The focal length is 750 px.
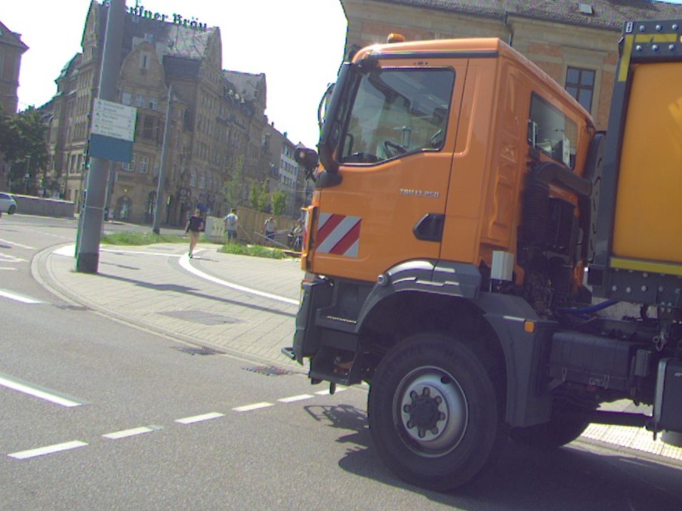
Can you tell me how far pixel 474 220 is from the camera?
4.90m

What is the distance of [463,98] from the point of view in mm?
4944

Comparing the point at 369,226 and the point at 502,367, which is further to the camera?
the point at 369,226

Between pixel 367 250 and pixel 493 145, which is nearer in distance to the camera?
pixel 493 145

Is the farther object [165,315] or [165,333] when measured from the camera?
[165,315]

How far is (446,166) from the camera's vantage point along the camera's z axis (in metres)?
5.06

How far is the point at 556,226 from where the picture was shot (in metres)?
5.20

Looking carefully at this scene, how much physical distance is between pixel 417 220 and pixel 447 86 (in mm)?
941

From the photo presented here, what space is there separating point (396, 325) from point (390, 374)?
1033 mm

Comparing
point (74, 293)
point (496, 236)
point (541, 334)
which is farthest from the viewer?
point (74, 293)

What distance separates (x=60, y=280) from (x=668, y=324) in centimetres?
1334

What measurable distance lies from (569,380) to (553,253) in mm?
1169

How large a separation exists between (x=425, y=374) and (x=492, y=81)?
1.98 metres

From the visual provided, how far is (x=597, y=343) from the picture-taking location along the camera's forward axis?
4.43 metres

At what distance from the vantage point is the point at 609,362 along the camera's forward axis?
4.36 metres

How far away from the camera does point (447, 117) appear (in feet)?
16.3

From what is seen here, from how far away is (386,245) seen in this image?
5.29 metres

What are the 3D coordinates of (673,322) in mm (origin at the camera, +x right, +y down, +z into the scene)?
(2690, 526, 5678)

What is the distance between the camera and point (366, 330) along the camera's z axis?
17.5ft

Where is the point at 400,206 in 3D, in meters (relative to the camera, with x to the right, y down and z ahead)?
(0.43, -0.33, 5.28)

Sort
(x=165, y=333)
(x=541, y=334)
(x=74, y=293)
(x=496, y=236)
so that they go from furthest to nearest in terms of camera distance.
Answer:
(x=74, y=293), (x=165, y=333), (x=496, y=236), (x=541, y=334)

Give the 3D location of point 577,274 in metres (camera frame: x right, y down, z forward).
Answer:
(1.89, 0.14, 5.75)

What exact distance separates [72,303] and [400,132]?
949 cm
